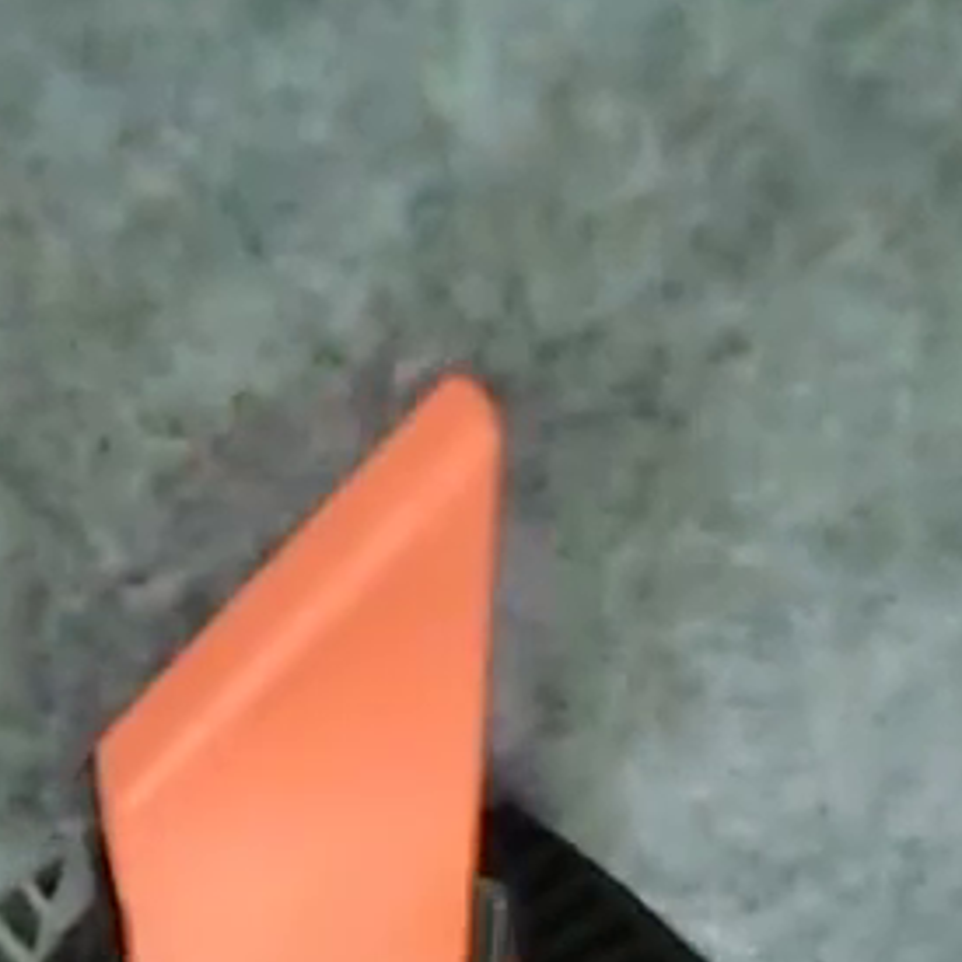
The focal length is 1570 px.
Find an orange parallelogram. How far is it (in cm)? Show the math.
Pixel: (313, 781)
Edge pixels: (100, 800), (481, 823)
Size in the image = √((481 − 100)² + (823 − 800)²) = 382 px
Actual size ≈ 2.6 cm
Distance from the camera = focal length × actual size / size in the image = 1570 × 2.6 / 382 = 10.7 cm
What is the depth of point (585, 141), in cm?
8.8
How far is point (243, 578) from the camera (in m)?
0.101
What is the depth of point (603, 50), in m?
0.085
